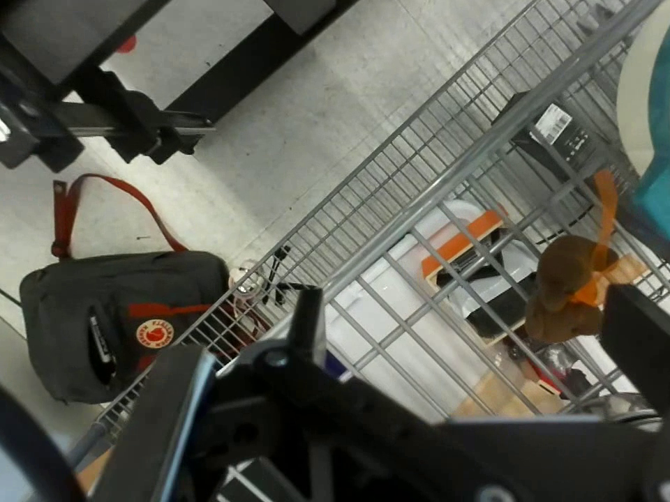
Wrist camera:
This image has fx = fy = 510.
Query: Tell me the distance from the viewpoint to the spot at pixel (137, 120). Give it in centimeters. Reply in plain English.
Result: The spot at pixel (137, 120) is at a depth of 28.9 cm.
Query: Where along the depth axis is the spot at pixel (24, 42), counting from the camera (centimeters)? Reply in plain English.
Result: The distance from the camera to the spot at pixel (24, 42) is 23.8 cm.
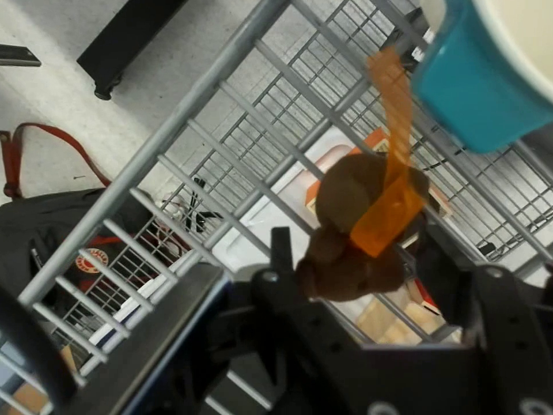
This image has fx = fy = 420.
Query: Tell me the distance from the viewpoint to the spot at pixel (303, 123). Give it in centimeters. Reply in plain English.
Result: The spot at pixel (303, 123) is at a depth of 86.4 cm.
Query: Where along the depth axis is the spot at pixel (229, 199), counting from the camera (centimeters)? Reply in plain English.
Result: The distance from the camera to the spot at pixel (229, 199) is 95.9 cm.
